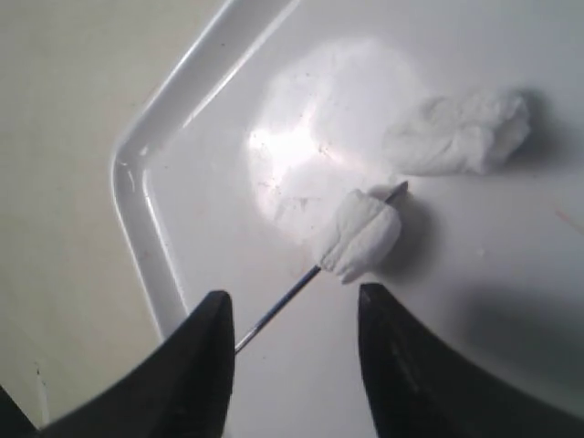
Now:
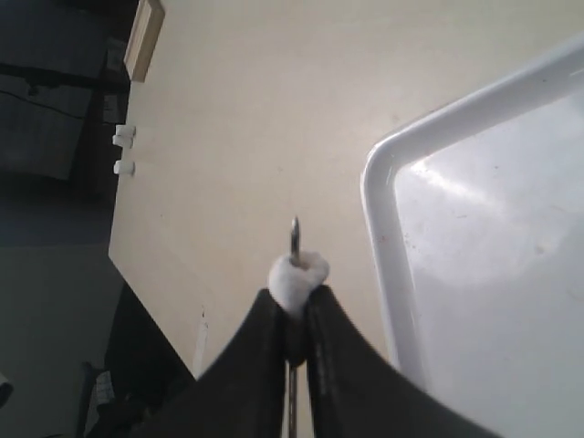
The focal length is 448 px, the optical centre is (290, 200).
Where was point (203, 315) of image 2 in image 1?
[38, 372]
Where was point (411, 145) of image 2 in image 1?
[144, 141]
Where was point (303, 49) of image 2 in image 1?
[42, 52]
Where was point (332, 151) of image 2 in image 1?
[93, 163]
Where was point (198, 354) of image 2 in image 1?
[45, 413]
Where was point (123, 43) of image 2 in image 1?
out of view
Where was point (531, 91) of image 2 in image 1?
[219, 57]
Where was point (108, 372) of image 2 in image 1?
out of view
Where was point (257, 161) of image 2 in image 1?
[38, 189]
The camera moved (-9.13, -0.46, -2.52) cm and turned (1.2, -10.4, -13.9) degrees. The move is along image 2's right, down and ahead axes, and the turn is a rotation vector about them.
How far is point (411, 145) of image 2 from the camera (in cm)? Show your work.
Match in image 1: (144, 141)
Lens distortion: small
With the camera's turn undone = (144, 141) rotated by (-1.2, 10.4, 13.9) degrees = (246, 130)
Disparity in x = 246 - 411 = -165 px
Pixels from centre = 246 - 290 = -44 px
Depth = (focal length * move right - pixels from centre * move ahead) / disparity = (448 * (-9.13) - (-44) * (-2.52)) / (-165) = (-4090.24 - 110.88) / (-165) = -4201.12 / (-165) = 25.5 cm
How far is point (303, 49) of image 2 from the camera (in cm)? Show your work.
Match in image 1: (42, 52)
Lens distortion: small
With the camera's turn undone = (42, 52) rotated by (-1.2, 10.4, 13.9) degrees = (177, 31)
Disparity in x = 177 - 303 = -126 px
Pixels from centre = 177 - 290 = -113 px
Depth = (focal length * move right - pixels from centre * move ahead) / disparity = (448 * (-9.13) - (-113) * (-2.52)) / (-126) = (-4090.24 - 284.76) / (-126) = -4375 / (-126) = 34.7 cm
